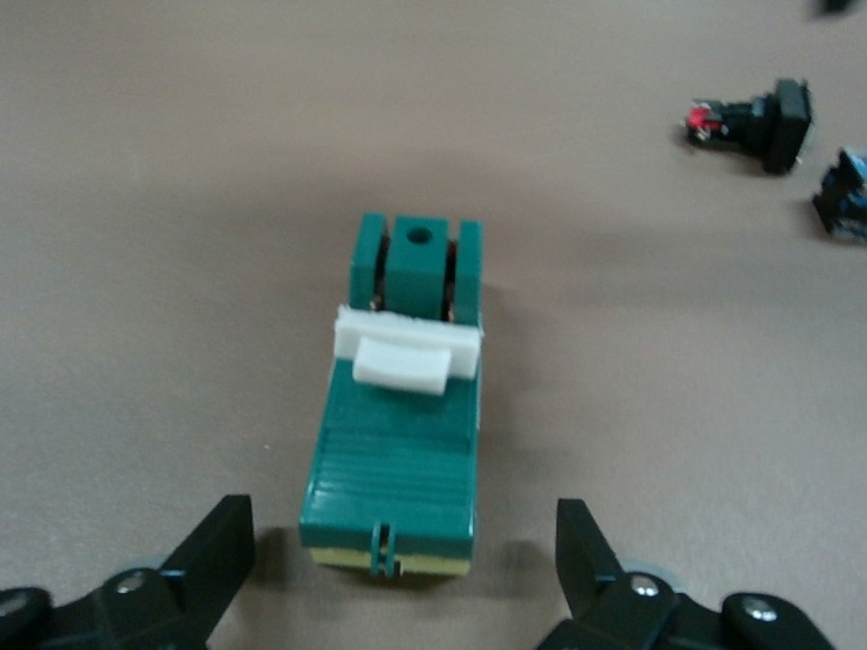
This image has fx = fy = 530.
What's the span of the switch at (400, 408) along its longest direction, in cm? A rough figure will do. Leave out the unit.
11
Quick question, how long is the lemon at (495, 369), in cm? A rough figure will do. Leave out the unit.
No lemon in view.
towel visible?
No.
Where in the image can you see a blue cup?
Not in frame.
